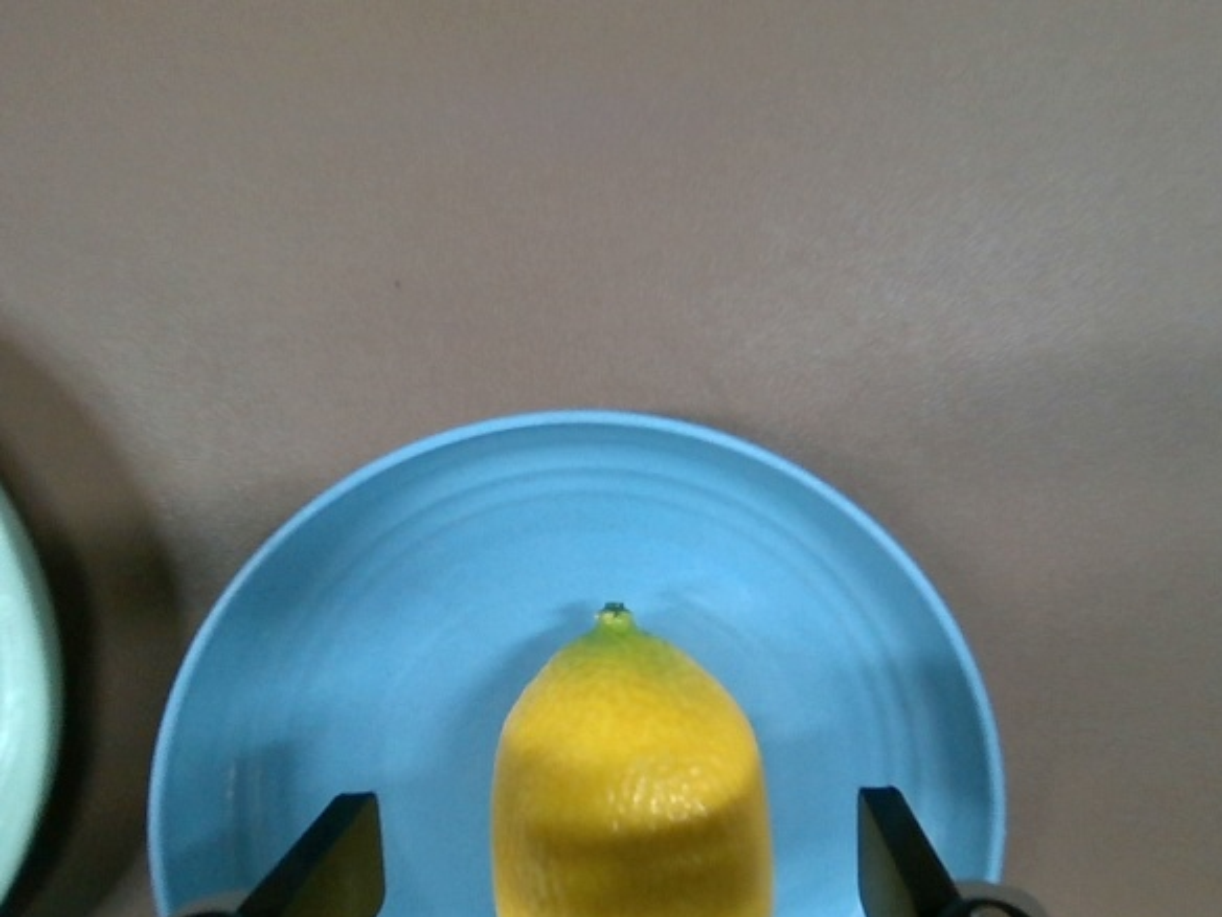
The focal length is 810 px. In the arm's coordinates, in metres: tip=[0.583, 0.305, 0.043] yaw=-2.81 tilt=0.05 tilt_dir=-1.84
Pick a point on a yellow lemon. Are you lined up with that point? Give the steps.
Yellow lemon: pixel (628, 809)
Going straight down, the gripper lands at: (621, 800)
Offset right in the image ≈ 0.002 m
Offset up in the image ≈ 0.007 m
Image right, in the arm's axes = (cos(yaw), sin(yaw)) = (cos(-2.81), sin(-2.81)) = (-0.946, -0.326)
Image up, in the arm's axes = (-sin(yaw), cos(yaw)) = (0.326, -0.946)
Move = offset right × image right + offset up × image up = 0.002 × (-0.946, -0.326) + 0.007 × (0.326, -0.946) = (0.000, -0.007) m
Goal = tip + move = (0.583, 0.305) + (0.000, -0.007) = (0.583, 0.298) m
Length of the move = √(0.000² + (-0.007)²) = 0.007 m
Lined up (within 0.02 m)? 0.007 < 0.02, so yes
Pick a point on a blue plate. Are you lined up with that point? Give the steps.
Blue plate: pixel (314, 650)
Going straight down, the gripper lands at: (621, 800)
Offset right in the image ≈ -0.070 m
Offset up in the image ≈ 0.026 m
Image right, in the arm's axes = (cos(yaw), sin(yaw)) = (cos(-2.81), sin(-2.81)) = (-0.946, -0.326)
Image up, in the arm's axes = (-sin(yaw), cos(yaw)) = (0.326, -0.946)
Move = offset right × image right + offset up × image up = -0.070 × (-0.946, -0.326) + 0.026 × (0.326, -0.946) = (0.075, -0.002) m
Goal = tip + move = (0.583, 0.305) + (0.075, -0.002) = (0.658, 0.303) m
Length of the move = √(0.075² + (-0.002)²) = 0.075 m
Lined up (within 0.02 m)? 0.075 ≥ 0.02, so no
